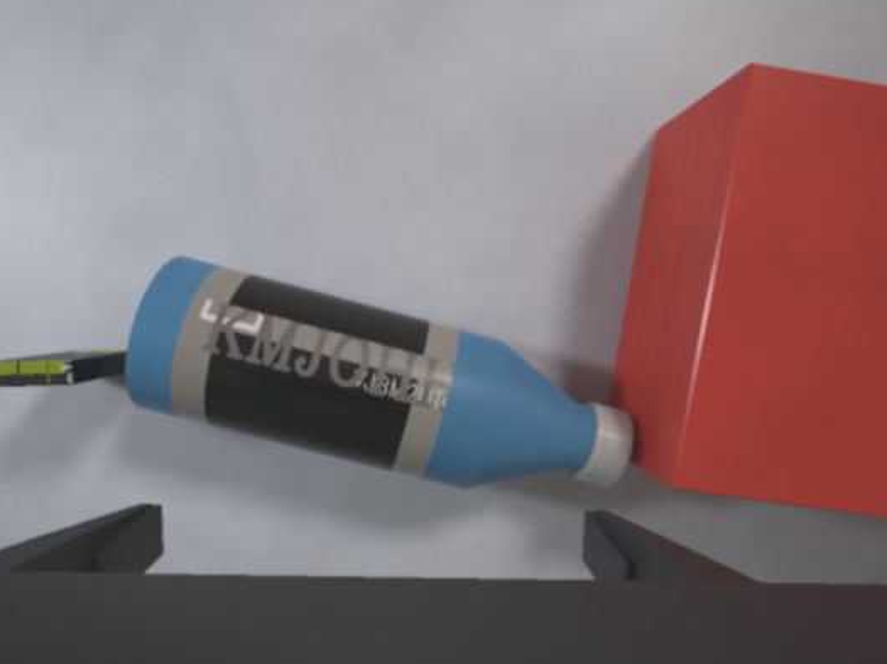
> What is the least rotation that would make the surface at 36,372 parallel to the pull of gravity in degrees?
88°
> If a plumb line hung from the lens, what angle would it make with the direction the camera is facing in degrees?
5°
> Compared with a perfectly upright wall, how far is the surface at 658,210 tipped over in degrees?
0°
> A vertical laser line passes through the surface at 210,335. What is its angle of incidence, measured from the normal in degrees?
13°
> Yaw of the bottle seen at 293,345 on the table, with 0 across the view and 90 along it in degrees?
15°
